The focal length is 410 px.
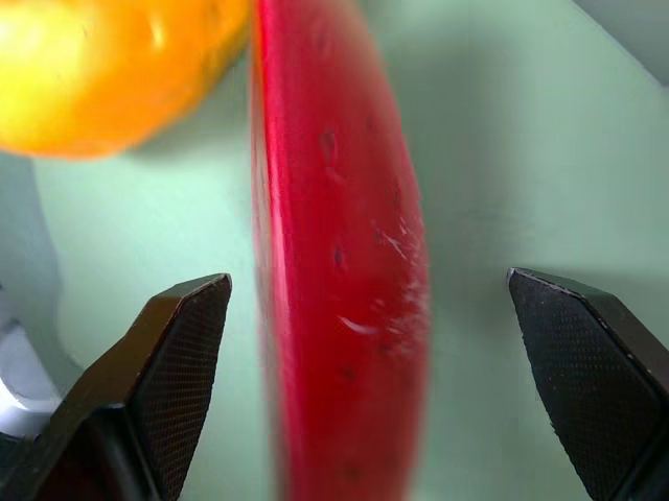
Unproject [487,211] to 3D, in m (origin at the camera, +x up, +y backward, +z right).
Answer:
(0.010, -0.109, 0.042)

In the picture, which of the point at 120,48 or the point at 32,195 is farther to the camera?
the point at 32,195

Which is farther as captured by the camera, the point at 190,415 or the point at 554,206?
the point at 554,206

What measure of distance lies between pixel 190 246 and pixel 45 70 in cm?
6.3

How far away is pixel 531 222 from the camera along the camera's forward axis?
0.350ft

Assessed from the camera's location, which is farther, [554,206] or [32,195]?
[32,195]

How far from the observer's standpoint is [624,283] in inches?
3.99

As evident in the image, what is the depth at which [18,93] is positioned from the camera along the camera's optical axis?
0.302 feet

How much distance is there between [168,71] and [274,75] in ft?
0.16

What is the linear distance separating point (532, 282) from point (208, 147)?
101 millimetres

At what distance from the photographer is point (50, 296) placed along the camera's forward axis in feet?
0.49

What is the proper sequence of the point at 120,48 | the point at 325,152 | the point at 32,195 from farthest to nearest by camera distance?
the point at 32,195
the point at 120,48
the point at 325,152

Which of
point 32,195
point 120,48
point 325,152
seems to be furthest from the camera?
point 32,195

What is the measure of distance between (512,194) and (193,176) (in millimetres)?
97

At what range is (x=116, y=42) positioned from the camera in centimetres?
8.9

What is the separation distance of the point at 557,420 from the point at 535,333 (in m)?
0.02

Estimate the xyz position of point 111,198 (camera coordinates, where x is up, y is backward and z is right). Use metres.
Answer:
(0.018, -0.145, -0.077)

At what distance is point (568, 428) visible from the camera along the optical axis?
77 millimetres

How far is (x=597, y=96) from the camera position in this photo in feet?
0.34

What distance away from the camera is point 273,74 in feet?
0.20

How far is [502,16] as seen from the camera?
11.0cm

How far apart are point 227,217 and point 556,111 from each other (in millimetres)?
99

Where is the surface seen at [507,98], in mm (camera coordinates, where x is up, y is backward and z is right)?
(41, -109, 48)
